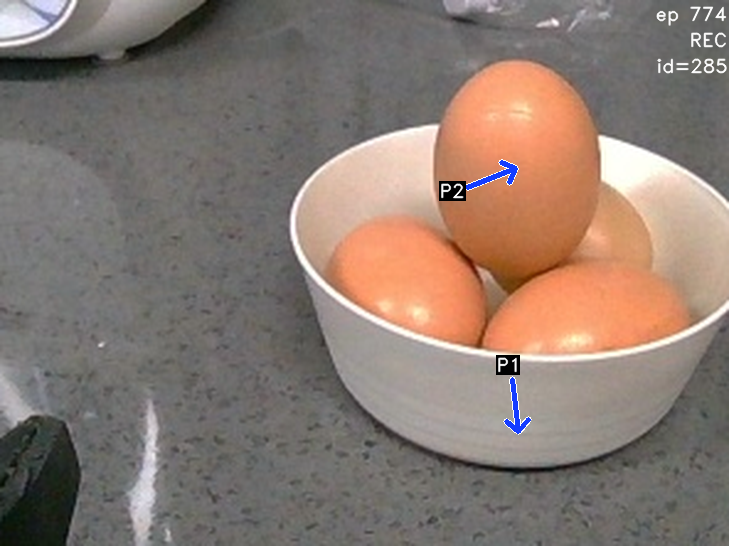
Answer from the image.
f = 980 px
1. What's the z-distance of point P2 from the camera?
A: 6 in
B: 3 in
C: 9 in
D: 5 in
C
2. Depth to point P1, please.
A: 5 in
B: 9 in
B
